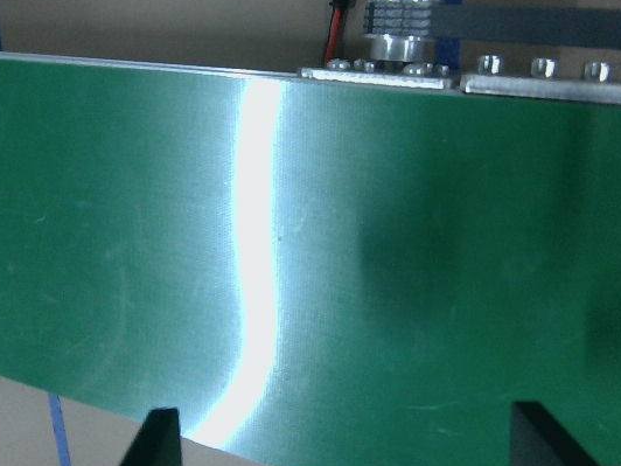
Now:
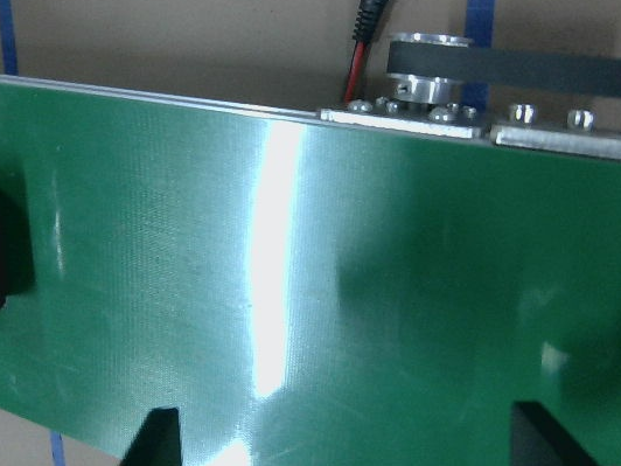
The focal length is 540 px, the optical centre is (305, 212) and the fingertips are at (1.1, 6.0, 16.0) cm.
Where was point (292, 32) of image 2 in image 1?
[271, 0]
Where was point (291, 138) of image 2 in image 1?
[270, 94]
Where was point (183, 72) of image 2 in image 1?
[168, 45]
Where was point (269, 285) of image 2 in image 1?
[256, 243]
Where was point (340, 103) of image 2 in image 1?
[320, 64]
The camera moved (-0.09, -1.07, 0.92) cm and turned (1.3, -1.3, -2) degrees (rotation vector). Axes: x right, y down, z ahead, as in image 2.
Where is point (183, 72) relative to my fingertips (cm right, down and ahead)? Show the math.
Match in image 1: (168, 45)
Lens distortion: small
Without the rotation = (168, 45) rotated by (-1.3, 1.3, 2) degrees = (187, 55)
Parallax in y = 55 - 72 = -17 px
Pixels from centre = 55 - 212 = -157 px
Depth = (focal length * move down - pixels from centre * move ahead) / parallax = (540 * (-1.07) - (-157) * 0.92) / (-17) = (-577.8 - (-144.44)) / (-17) = -433.36 / (-17) = 25.5 cm
Right of the camera = (x - centre x) * depth / focal length = (183 - 305) * 25.5 / 540 = -5.8 cm
Down from the camera = (y - centre y) * depth / focal length = (72 - 212) * 25.5 / 540 = -6.6 cm
From the fingertips = (right, down, depth) - fingertips = (-5.8, -6.6, 25.5) - (1.1, 6.0, 16.0) = (-6.9, -12.6, 9.5) cm
Would closing now pinch that exact spot? no
